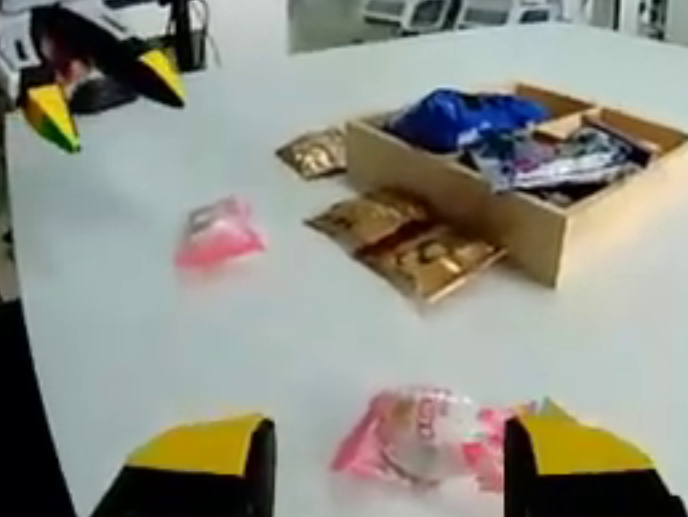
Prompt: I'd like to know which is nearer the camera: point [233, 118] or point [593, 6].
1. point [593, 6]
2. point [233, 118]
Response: 2. point [233, 118]

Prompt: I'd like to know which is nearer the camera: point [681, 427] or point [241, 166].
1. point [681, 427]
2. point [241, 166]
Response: 1. point [681, 427]

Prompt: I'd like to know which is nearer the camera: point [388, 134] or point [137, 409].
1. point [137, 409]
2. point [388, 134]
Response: 1. point [137, 409]

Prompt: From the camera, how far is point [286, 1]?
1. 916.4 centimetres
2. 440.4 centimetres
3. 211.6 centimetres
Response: 3. 211.6 centimetres

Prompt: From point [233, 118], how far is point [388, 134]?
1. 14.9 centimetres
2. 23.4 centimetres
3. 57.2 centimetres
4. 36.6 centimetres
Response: 2. 23.4 centimetres

